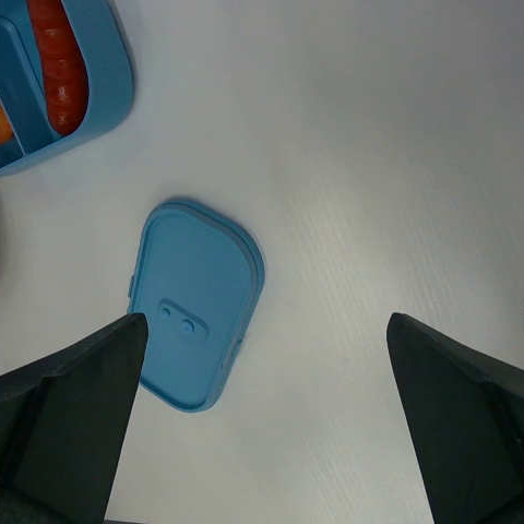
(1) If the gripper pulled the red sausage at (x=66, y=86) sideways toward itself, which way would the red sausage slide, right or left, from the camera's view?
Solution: Right.
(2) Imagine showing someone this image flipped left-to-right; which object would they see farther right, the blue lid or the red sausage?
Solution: The red sausage.
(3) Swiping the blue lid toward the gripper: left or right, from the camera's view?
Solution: Right.
